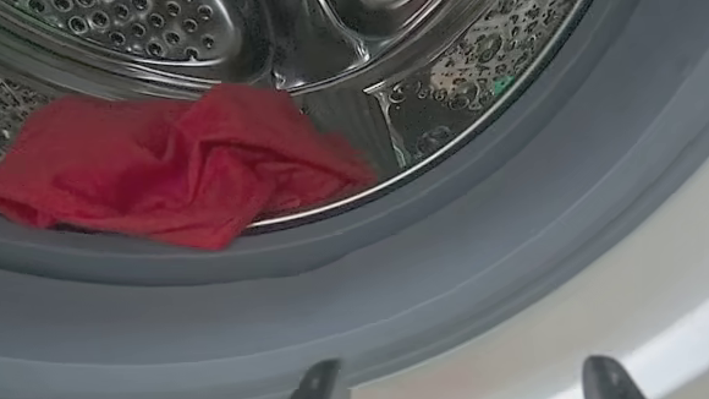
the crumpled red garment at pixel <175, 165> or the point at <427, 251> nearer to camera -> the point at <427, 251>
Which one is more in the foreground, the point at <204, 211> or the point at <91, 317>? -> the point at <91, 317>
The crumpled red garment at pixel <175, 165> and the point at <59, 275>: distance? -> 5.1 cm
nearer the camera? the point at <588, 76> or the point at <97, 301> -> the point at <588, 76>
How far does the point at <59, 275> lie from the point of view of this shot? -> 19.9 cm
